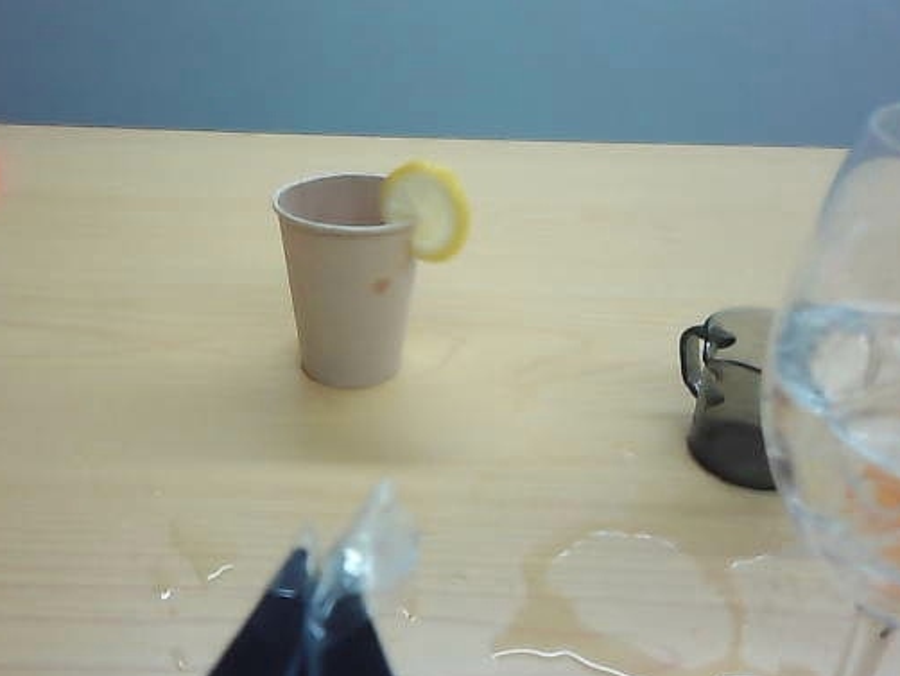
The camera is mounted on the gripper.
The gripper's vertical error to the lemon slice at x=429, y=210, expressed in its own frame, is 79 millimetres down.
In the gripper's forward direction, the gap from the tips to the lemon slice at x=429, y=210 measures 265 millimetres.
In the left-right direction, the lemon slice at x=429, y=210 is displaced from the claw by 22 millimetres to the right.
